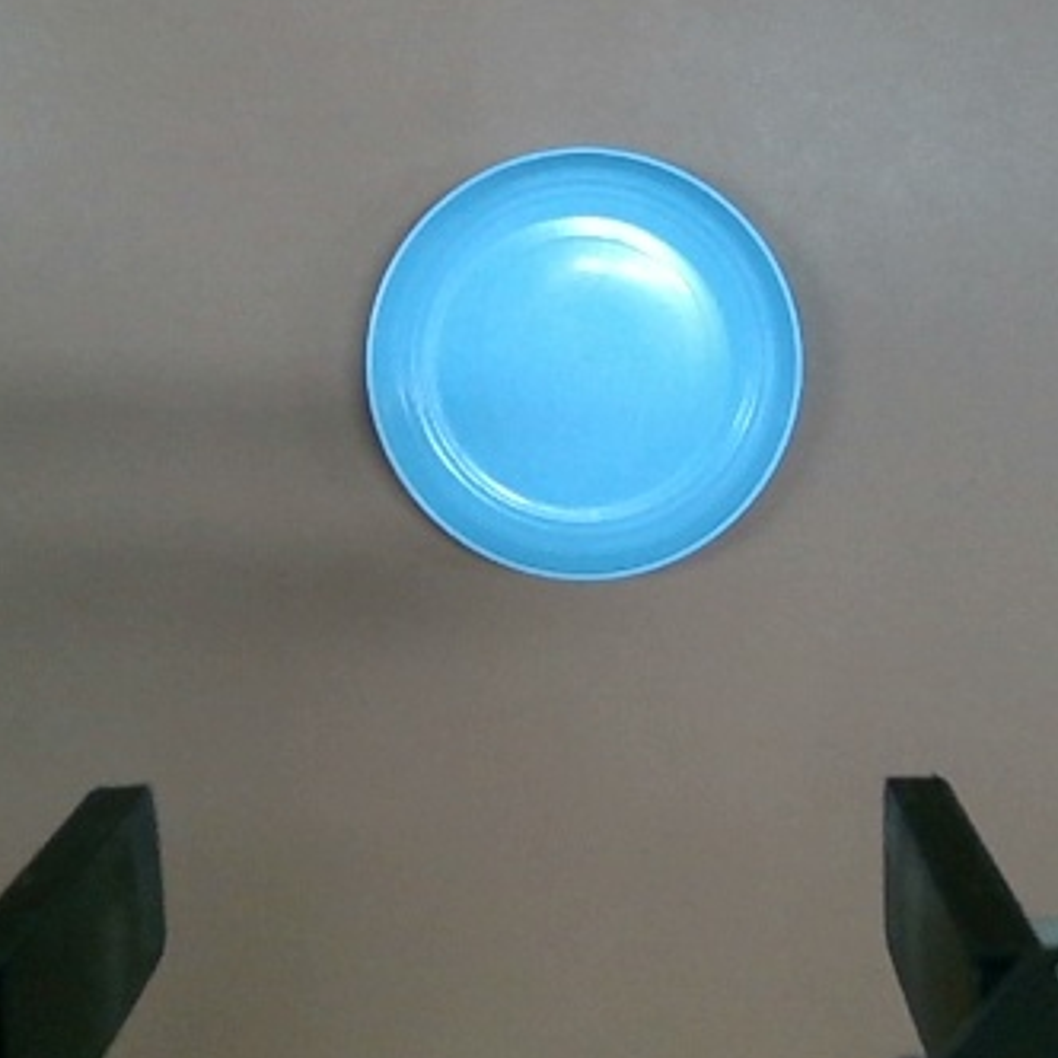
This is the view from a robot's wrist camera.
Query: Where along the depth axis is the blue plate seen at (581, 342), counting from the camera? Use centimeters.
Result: 57.4
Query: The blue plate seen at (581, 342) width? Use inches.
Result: 7.8
